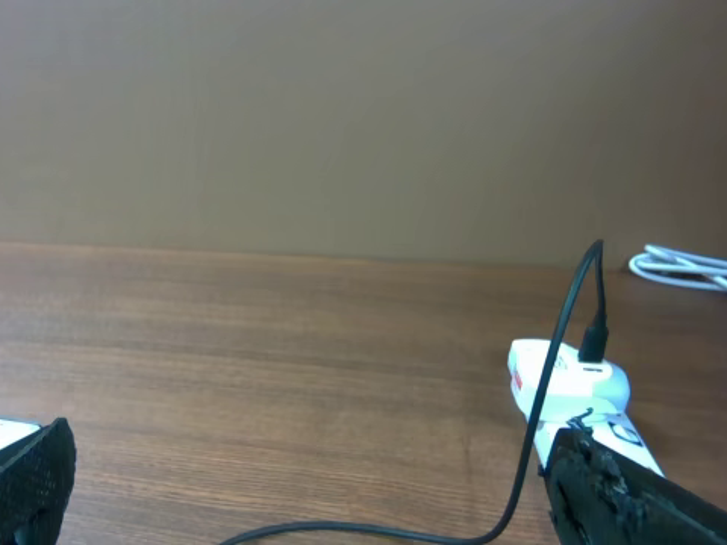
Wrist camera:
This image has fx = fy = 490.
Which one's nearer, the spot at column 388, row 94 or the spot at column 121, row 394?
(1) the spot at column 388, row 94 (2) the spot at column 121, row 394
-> 2
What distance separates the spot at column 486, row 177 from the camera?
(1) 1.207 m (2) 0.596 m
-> 2
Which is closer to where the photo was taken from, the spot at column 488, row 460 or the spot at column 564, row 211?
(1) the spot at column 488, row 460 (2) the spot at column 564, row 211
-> 1
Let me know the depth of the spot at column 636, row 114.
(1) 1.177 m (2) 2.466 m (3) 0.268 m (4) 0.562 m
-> 4
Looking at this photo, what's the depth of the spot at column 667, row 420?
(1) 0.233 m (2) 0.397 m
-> 2
